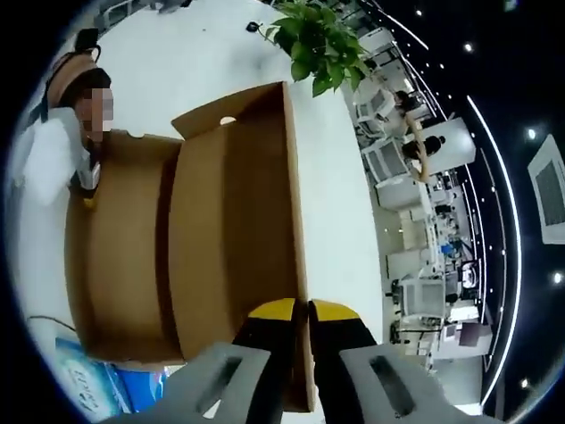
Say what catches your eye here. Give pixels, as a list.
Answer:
- lid (114, 258)
- tissue pack (87, 391)
- green potted plant (320, 38)
- person (52, 151)

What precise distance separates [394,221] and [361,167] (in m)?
3.042

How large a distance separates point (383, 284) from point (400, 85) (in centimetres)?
535.3

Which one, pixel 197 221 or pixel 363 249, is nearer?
pixel 197 221

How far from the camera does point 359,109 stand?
215.9cm

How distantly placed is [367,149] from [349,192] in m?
1.677

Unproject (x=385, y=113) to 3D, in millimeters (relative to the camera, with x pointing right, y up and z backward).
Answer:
(1269, 1259, -1890)

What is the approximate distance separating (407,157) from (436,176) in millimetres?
3830

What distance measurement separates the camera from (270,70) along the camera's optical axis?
0.530 m

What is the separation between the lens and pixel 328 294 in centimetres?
46.1

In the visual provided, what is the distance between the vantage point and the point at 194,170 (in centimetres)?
19.3

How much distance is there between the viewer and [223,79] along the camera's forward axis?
39.7 cm

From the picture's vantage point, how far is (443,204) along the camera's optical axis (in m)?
3.703

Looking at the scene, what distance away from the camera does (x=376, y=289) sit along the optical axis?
64.1 centimetres

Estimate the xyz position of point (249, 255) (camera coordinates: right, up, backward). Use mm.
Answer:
(-28, -36, -152)

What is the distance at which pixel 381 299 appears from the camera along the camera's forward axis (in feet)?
2.165

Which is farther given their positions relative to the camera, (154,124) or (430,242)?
(430,242)

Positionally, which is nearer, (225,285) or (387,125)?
(225,285)
